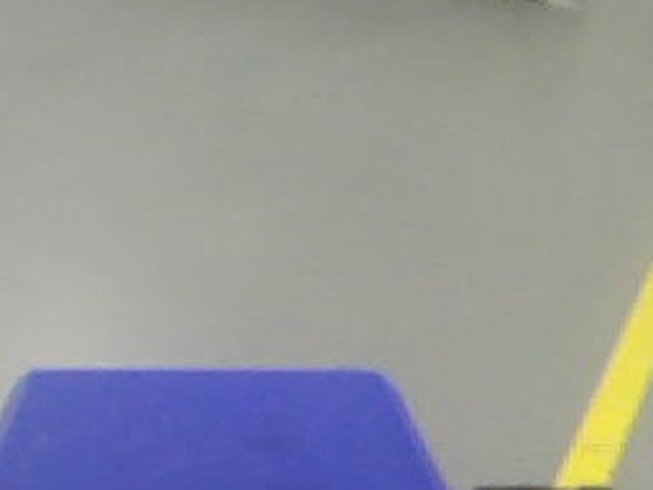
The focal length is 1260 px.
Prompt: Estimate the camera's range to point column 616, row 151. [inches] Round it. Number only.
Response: 81

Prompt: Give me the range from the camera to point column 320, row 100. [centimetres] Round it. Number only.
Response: 212

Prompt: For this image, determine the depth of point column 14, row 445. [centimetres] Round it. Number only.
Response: 11

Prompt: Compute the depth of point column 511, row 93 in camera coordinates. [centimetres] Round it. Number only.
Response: 219

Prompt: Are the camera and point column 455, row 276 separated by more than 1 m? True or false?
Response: true

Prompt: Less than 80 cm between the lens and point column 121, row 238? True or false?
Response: false

